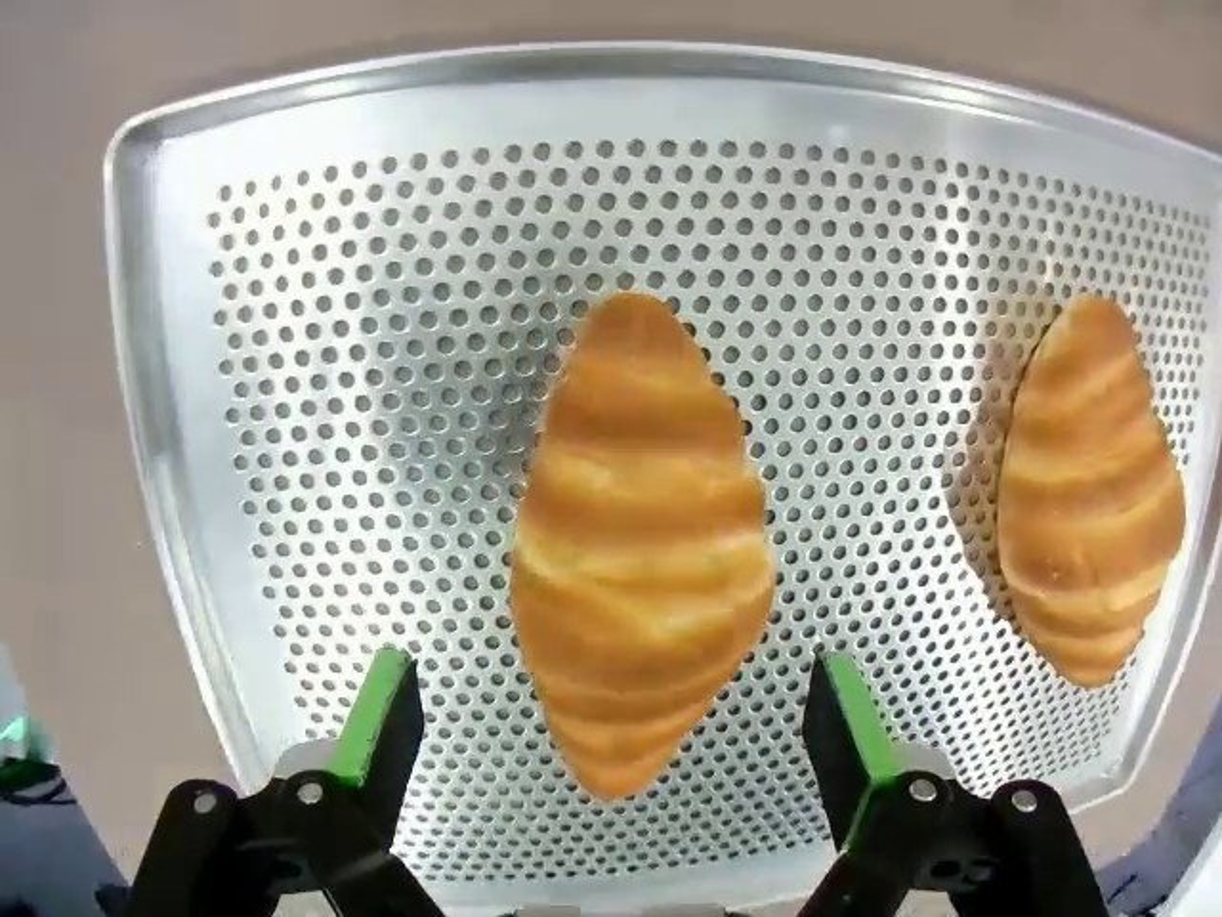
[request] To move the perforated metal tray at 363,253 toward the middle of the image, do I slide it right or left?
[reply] right
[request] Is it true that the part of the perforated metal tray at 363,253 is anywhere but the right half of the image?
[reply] yes
